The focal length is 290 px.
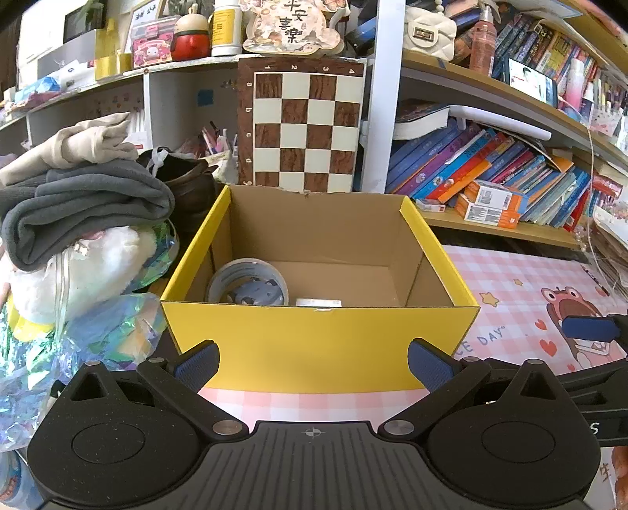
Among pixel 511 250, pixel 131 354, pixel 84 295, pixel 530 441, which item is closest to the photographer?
pixel 530 441

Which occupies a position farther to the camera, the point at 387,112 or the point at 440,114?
the point at 440,114

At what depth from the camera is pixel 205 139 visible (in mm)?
569

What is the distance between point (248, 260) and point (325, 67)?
0.234 metres

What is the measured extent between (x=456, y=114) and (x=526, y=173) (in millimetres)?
257

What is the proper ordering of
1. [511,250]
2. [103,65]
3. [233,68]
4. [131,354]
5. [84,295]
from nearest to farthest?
[131,354] < [84,295] < [103,65] < [233,68] < [511,250]

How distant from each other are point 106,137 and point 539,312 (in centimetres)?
64.2

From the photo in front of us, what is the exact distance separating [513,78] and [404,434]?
0.636 metres

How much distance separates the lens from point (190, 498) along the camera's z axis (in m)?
0.036

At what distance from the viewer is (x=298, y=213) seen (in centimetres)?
37.6

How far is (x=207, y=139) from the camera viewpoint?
56.7 cm

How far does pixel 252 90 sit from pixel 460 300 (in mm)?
308

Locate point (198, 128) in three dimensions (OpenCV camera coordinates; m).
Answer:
(-0.304, -0.374, 0.656)

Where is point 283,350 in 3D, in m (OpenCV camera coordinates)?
(-0.024, 0.060, 0.216)

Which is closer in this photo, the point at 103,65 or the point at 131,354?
the point at 131,354

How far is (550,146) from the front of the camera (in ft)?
1.813

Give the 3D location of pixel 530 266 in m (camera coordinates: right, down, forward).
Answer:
(0.450, -0.010, 0.489)

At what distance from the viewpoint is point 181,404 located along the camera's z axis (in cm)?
6.6

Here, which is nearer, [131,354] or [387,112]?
[131,354]

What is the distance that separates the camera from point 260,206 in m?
0.369

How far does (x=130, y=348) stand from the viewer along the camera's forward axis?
195 millimetres

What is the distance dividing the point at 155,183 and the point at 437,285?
1.054ft

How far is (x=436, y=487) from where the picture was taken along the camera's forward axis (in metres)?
0.039
